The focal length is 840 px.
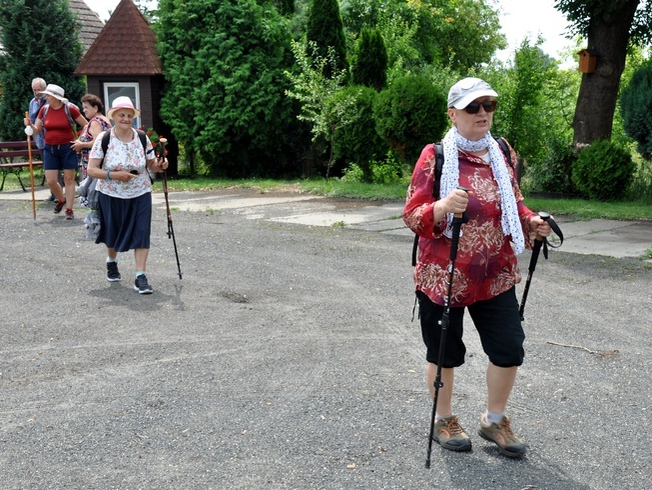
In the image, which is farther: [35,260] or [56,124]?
[56,124]

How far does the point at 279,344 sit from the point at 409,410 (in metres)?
1.60

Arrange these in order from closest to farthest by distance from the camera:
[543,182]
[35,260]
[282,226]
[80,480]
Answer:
[80,480] → [35,260] → [282,226] → [543,182]

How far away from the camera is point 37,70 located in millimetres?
22702

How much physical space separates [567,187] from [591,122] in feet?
4.71

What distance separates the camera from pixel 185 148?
22.5 meters

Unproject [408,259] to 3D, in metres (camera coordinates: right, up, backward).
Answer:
(0.93, -0.16, -9.43)

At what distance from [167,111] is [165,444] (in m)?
18.0

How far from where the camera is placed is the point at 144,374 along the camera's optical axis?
17.9 feet

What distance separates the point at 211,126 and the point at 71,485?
17.4 m

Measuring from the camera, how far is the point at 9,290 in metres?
8.03

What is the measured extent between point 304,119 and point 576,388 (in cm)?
1607

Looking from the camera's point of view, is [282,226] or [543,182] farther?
[543,182]

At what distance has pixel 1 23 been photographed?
22.6 metres

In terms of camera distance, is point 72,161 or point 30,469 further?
point 72,161

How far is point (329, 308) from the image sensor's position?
23.5 feet

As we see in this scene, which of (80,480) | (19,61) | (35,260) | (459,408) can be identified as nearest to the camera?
(80,480)

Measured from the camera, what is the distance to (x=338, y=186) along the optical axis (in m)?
17.2

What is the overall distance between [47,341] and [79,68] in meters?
16.4

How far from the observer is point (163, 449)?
4.22 meters

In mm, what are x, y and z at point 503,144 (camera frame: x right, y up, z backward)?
(884, 499, -4172)

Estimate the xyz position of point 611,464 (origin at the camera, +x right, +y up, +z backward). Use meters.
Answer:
(1.36, -1.04, -3.98)

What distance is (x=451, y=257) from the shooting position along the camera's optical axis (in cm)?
384
